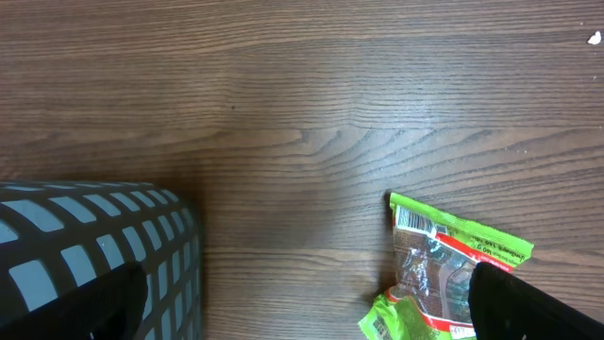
Input: Where is the green packet left-right relative to the gripper fingers, and how far?
Output: right 12.6 centimetres
Input: Along the approach axis only, how far from the fingertips to the green packet?
Output: 14.7 centimetres
